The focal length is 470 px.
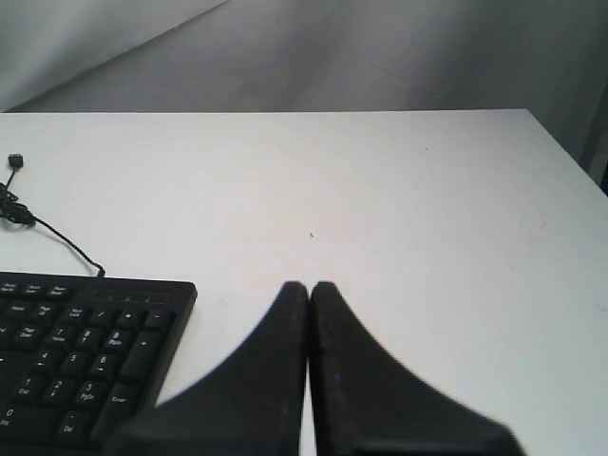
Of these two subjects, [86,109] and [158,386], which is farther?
[86,109]

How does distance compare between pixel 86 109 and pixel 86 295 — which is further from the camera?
pixel 86 109

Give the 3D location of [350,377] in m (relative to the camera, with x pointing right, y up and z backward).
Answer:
(0.007, -0.026, -0.072)

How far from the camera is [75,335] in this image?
0.315 m

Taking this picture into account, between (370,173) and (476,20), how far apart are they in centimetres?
42.1

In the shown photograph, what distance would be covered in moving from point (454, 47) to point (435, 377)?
2.142 ft

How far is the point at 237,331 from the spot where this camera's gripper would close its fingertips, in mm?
237

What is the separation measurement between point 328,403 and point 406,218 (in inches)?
16.11

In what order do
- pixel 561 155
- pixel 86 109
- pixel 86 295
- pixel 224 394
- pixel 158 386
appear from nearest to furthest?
pixel 224 394, pixel 158 386, pixel 86 295, pixel 561 155, pixel 86 109

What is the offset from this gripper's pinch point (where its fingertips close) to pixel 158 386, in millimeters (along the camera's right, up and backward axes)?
(-91, -76, -172)

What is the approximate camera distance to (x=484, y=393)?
0.304 metres

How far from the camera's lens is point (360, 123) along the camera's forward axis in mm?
651

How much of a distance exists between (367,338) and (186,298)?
0.281m

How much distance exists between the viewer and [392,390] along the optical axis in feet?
0.220

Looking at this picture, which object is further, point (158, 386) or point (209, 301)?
point (209, 301)

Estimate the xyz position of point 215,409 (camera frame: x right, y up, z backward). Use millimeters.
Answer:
(-11, -26, -61)

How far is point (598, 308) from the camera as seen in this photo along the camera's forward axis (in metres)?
0.364

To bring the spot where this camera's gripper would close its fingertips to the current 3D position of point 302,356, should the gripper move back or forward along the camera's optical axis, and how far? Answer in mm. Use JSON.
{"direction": "back", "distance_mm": 32}

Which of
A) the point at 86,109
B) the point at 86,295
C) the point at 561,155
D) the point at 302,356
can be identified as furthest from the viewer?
the point at 86,109

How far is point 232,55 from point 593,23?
0.606 metres

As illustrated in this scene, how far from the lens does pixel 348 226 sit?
0.452 m

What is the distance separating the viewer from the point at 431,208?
47.8 centimetres

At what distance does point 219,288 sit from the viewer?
1.257ft

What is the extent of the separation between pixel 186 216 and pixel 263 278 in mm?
124

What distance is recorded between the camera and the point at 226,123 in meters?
0.656

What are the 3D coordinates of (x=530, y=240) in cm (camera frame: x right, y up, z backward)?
(20.9, -2.9, -43.4)

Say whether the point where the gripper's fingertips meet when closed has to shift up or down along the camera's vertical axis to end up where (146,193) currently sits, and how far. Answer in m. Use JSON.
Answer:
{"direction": "up", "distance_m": 0.050}
